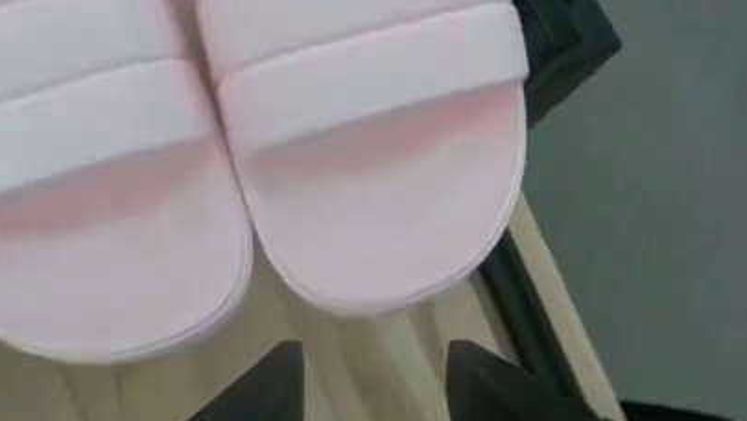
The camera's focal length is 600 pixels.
**Question:** Relative to the claw's center line in the wrist camera, how far up or down is the pink slides @ (x=190, y=130) in centimeters? Roughly is fine. Reply in plain English.
**Answer:** In the eye-in-hand camera, the up/down gap between the gripper's aim and the pink slides @ (x=190, y=130) is 3 centimeters up.

**Question:** Estimate how much forward motion is left before the fingertips come level with the pink slides @ (x=190, y=130). (Unit: centimeters) Roughly is fine. Reply in plain English.
**Answer:** To be level with the pink slides @ (x=190, y=130), the gripper must still advance 7 centimeters.

**Question:** What is the lateral distance, with direction, from the gripper tips to the pink slides @ (x=190, y=130) in centimeters? Roughly is fine. Reply in plain English.
**Answer:** With respect to the gripper tips, the lateral displacement of the pink slides @ (x=190, y=130) is 5 centimeters left.

